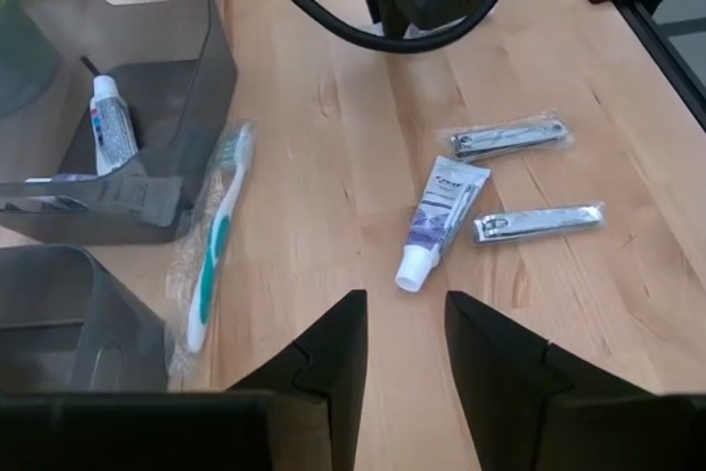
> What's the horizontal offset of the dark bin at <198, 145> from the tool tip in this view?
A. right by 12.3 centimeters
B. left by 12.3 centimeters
B
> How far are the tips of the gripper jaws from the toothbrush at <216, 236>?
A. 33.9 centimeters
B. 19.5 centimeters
B
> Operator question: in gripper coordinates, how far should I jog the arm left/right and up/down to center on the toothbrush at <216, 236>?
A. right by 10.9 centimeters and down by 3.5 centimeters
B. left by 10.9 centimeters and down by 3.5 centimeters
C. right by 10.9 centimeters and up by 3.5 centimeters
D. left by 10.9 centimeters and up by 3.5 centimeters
B
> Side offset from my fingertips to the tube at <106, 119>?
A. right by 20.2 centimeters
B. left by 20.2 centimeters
B
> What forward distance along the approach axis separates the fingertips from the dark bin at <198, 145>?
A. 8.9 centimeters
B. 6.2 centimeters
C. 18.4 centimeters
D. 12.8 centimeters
C
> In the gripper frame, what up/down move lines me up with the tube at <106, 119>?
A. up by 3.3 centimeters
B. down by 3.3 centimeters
A
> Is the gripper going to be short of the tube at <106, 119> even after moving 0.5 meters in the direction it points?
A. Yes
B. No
B
